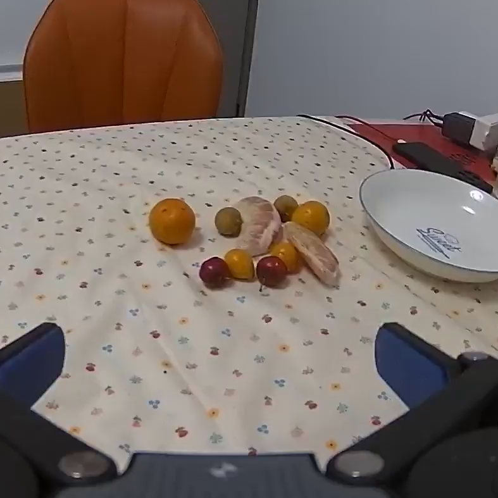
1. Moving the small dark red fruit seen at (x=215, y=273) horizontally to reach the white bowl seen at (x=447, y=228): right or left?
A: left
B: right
B
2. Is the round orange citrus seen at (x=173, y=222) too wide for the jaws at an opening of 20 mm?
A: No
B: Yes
B
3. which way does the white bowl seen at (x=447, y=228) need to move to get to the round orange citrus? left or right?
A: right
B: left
B
